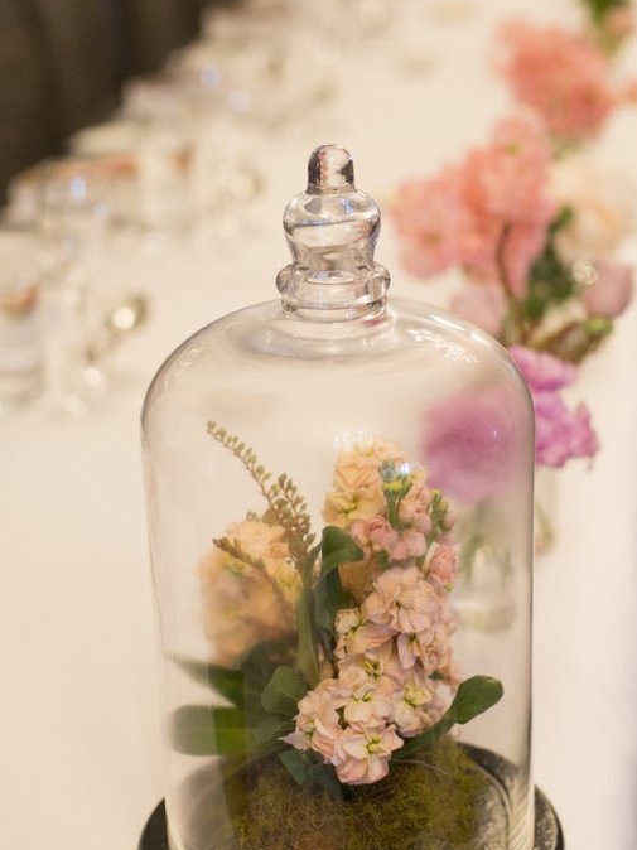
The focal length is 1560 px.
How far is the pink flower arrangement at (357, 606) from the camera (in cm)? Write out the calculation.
Endpoints: (344, 451), (341, 791)
Physical size ≈ 15.5 cm
Size in the image = √((344 - 341)² + (791 - 451)²) = 340 px
Distance from the camera = focal length × physical size / size in the image = 1560 × 15.5 / 340 = 71.1 cm
